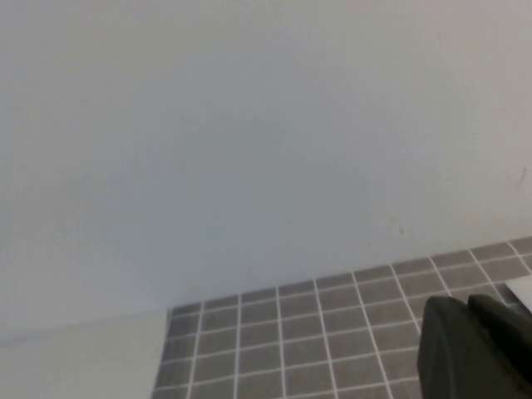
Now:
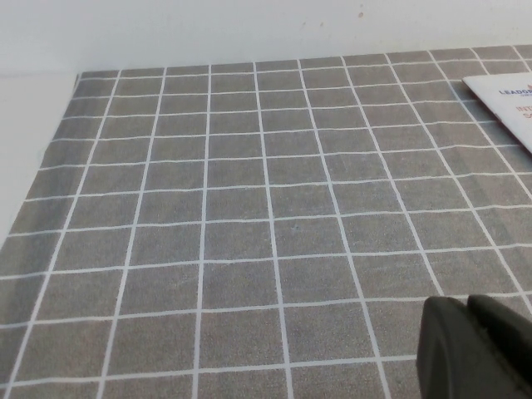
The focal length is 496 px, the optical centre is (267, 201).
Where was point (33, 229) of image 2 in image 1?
out of view
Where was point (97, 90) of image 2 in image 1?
[186, 325]
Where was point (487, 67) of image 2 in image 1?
[527, 263]
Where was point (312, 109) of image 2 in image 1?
[373, 330]
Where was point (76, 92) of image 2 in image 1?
[169, 332]
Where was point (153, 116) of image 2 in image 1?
[235, 353]
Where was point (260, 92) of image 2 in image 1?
[324, 314]
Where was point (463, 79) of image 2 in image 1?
[506, 282]
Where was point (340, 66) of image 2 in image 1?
[391, 276]
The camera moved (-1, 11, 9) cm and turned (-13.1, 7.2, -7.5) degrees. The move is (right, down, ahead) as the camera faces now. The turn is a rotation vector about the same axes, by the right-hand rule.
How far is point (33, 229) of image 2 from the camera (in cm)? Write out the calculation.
In image 1: out of view, so can't triangulate
Depth by eye ≈ 36.0 cm
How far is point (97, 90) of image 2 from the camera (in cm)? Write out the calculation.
In image 1: (186, 325)
Lens distortion: small
Corrected for the turn = (186, 325) rotated by (13.1, -7.2, 7.5) degrees = (115, 196)
Shift in y = 196 − 90 = 106 px
Pixels from centre = 196 − 201 = -5 px
Depth = (focal length × move down − pixels from centre × move ahead) / shift = (496 × 11 − (-5) × 9) / 106 = (5456 − (-45)) / 106 = 5501 / 106 = 51.9 cm
